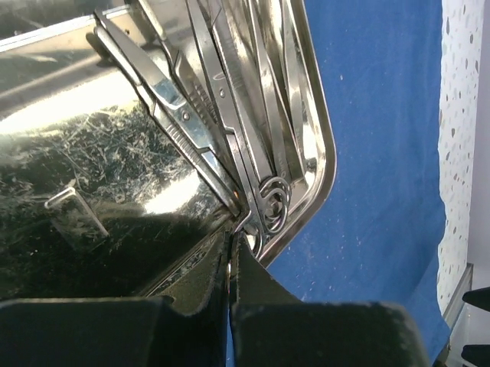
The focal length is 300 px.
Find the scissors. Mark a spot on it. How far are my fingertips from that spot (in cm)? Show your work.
Where the fingertips would meet: pixel (233, 235), depth ≈ 14.8 cm
Scissors: pixel (169, 107), depth ≈ 12.7 cm
Forward = object depth - fingertip depth = 12.7 - 14.8 = -2.1 cm
Right of the fingertips ≈ -2.6 cm
Down from the fingertips ≈ -5.8 cm
Total distance = √(forward² + right² + down²) = √((-2.1)² + (-2.6)² + (-5.8)²) = 6.7 cm
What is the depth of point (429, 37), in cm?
31.3
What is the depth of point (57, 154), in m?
0.10
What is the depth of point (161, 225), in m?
0.14
